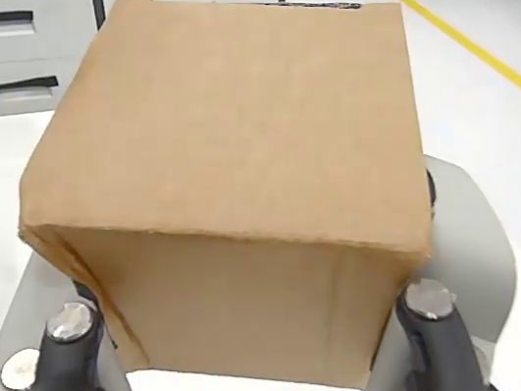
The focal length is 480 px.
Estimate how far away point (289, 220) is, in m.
0.088
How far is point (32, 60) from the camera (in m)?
0.901
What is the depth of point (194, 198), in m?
0.091
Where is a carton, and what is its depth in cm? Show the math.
Position in the image: (228, 128)
Opposite edges: (20, 185), (430, 197)
Size in pixels = √((430 - 20)² + (197 - 185)²) = 410 px
True size ≈ 8.0 cm
Depth = focal length · true size / size in pixels = 480 · 8.0 / 410 = 9.4 cm
